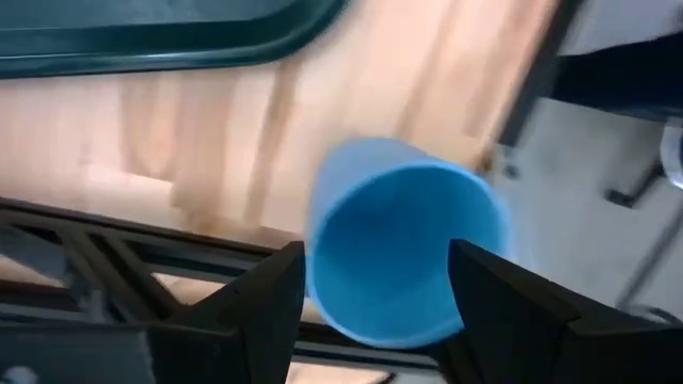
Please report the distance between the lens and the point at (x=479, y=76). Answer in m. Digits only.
0.221
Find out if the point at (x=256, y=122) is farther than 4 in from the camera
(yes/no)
Yes.
